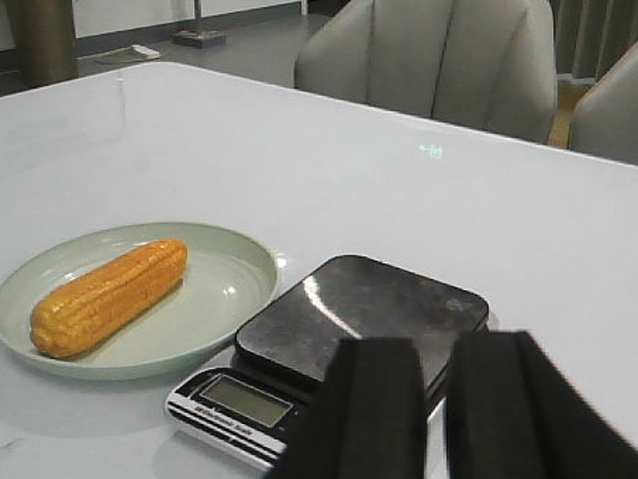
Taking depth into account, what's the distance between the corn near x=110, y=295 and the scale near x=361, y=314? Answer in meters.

0.173 meters

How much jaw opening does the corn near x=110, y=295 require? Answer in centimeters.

4.7 centimeters

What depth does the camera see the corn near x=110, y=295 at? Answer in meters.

0.482 meters

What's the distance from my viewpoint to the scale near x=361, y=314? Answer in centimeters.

48.2 centimeters

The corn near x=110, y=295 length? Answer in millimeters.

125 millimeters

